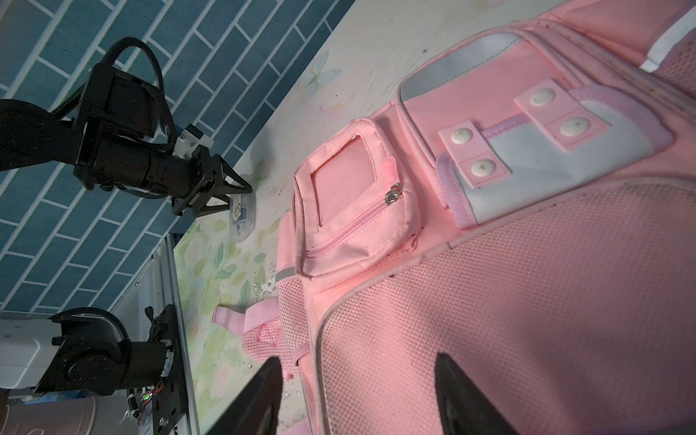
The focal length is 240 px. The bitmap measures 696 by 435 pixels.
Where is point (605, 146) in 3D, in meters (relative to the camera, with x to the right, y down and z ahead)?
(0.147, -0.045, 0.143)

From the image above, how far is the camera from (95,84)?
281 millimetres

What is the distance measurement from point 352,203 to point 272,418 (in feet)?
0.521

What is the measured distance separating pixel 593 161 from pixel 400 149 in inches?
5.00

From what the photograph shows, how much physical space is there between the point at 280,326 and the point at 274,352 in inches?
1.04

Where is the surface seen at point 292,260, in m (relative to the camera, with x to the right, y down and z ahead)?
(-0.072, 0.036, 0.285)

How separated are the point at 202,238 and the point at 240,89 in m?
0.317

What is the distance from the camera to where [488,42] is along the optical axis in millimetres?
224

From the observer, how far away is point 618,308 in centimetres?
10.8

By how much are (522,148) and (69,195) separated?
2.401 ft

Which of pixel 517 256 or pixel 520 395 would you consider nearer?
pixel 520 395

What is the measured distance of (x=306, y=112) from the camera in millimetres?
469

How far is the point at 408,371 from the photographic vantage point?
0.133m

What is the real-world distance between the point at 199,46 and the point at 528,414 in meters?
0.650

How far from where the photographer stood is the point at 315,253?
0.709 ft

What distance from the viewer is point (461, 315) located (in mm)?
131

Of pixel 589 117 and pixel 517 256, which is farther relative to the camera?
pixel 589 117

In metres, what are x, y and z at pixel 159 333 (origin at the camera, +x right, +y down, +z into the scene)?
(-0.358, 0.181, 0.447)

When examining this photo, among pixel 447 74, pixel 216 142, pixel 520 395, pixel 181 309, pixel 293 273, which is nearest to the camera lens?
pixel 520 395

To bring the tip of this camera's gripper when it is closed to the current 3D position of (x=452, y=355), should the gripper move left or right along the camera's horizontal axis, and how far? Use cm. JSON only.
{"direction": "right", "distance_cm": 5.1}

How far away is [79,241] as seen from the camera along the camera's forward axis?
1.708 feet

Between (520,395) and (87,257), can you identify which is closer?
(520,395)

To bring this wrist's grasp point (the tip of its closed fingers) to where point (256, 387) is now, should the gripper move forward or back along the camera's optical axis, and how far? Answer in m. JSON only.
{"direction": "back", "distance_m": 0.018}

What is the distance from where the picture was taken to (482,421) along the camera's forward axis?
6.3 cm

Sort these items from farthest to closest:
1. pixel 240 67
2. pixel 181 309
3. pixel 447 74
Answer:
1. pixel 240 67
2. pixel 181 309
3. pixel 447 74

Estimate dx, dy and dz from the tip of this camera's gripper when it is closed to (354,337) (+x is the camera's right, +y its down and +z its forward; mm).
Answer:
(1, 14, 59)

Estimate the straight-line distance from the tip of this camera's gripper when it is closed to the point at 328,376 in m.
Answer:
0.065
